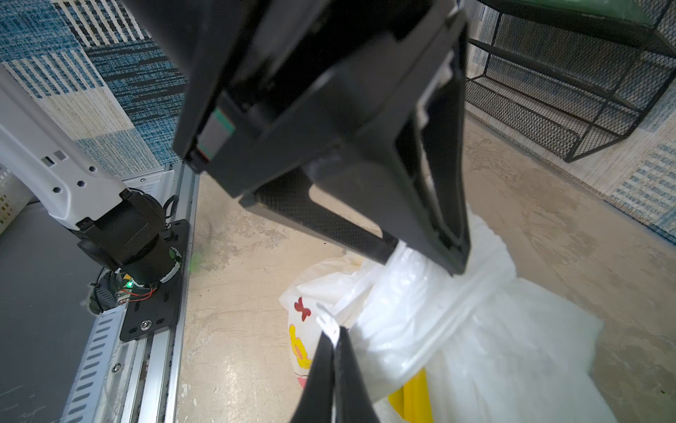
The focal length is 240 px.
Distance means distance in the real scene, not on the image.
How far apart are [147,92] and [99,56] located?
0.08 meters

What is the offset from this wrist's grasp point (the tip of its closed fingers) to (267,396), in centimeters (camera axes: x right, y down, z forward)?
(-7.9, 15.2, 18.1)

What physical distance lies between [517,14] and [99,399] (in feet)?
2.86

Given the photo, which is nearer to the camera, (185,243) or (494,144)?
(185,243)

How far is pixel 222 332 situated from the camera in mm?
328

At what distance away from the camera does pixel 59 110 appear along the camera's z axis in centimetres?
47.9

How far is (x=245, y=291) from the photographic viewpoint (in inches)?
14.38

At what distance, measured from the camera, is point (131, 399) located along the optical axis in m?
0.29

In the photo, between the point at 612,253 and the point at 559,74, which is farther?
the point at 559,74

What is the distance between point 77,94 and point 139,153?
14.0cm

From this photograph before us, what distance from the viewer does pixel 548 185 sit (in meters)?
0.46

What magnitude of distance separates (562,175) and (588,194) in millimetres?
56

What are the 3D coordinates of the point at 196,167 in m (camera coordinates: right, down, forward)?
(-0.043, -0.012, 0.075)

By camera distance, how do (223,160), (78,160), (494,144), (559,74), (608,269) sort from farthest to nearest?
(494,144)
(559,74)
(608,269)
(78,160)
(223,160)

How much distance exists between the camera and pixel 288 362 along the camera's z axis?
0.30 meters

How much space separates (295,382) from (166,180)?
52.2 cm

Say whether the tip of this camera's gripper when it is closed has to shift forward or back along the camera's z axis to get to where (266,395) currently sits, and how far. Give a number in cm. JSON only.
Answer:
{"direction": "forward", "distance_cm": 18.1}

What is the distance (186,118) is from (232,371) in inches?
12.87

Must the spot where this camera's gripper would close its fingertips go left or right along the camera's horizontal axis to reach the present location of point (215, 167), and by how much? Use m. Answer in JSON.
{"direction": "left", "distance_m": 0.035}

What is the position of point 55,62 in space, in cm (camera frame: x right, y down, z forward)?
(-51.2, -25.1, 43.5)

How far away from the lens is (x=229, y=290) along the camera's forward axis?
36.8 cm

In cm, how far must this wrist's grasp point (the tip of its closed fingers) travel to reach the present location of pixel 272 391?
24.7

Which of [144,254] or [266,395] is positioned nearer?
[266,395]

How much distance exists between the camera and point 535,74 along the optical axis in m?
0.51

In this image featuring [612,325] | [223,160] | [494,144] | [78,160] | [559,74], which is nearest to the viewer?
[223,160]

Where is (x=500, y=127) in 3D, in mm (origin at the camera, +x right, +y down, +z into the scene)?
(421, -193, 601)

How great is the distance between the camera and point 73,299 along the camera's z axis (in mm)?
378
